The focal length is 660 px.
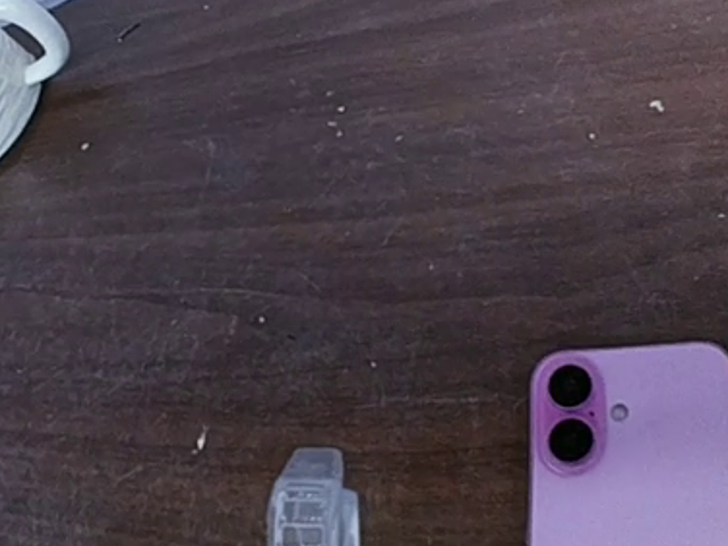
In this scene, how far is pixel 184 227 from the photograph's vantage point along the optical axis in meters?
0.28

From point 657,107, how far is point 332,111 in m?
0.14

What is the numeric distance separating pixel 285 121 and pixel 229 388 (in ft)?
0.41

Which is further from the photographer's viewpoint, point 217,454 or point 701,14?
point 701,14

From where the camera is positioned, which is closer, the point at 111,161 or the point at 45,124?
the point at 111,161

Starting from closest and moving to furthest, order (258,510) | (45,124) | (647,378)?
(647,378) → (258,510) → (45,124)

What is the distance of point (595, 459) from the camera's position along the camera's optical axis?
0.639 feet

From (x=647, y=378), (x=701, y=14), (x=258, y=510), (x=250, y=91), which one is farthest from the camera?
(x=250, y=91)

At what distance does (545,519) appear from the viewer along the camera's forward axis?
0.631ft

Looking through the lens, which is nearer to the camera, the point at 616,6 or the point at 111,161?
the point at 616,6

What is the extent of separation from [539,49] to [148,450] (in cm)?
23.6

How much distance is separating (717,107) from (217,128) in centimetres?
22.5

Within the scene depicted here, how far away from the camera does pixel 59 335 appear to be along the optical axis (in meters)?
0.28

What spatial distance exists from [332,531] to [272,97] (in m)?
0.25

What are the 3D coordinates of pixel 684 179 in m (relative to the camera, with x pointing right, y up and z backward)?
(0.124, 0.035, -0.231)

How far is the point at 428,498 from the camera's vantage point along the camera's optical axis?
21.2 cm

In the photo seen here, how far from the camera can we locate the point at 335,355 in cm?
24.1

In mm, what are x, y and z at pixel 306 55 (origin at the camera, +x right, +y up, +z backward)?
(-27, 106, -307)

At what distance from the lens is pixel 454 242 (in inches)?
9.72

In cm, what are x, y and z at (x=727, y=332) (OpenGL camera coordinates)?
(12.7, -2.1, -20.5)

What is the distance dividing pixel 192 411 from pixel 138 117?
0.16m

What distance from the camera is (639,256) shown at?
0.736 ft

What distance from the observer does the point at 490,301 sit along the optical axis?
0.23m
